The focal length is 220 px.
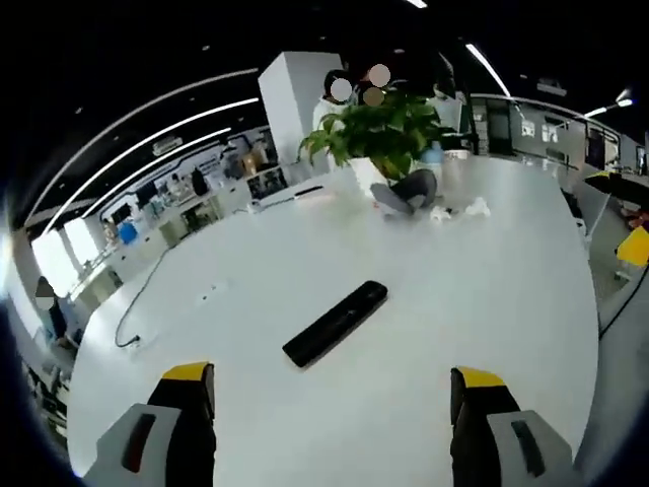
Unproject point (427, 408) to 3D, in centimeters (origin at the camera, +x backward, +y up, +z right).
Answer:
(-14.6, -13.1, 8.2)

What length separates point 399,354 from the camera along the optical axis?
0.203m

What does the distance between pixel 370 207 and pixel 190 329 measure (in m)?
0.499

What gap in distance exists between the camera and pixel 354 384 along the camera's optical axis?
0.187 meters

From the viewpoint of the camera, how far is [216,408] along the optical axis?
0.175m

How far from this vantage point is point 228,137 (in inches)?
161.13

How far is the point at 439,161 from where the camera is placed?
0.440 metres

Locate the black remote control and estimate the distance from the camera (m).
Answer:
(336, 324), 0.244 m

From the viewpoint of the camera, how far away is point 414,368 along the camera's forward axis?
18.4cm

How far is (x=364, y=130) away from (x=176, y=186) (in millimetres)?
5044

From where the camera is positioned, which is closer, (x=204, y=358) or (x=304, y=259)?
(x=204, y=358)

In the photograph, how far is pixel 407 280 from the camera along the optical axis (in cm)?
29.3

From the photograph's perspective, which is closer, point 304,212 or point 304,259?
point 304,259

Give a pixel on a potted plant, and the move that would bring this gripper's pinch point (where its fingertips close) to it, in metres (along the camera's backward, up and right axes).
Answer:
[383,127], offset (-0.274, 0.348, 0.108)

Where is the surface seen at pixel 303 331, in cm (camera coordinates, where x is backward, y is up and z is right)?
(-24.5, -8.3, -3.8)

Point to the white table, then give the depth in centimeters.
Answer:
(487, 274), 25.8 centimeters

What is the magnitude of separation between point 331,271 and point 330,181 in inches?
27.18

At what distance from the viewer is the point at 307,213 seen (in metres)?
0.615

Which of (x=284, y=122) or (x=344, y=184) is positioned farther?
(x=284, y=122)

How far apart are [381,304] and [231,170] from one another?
10.768 ft
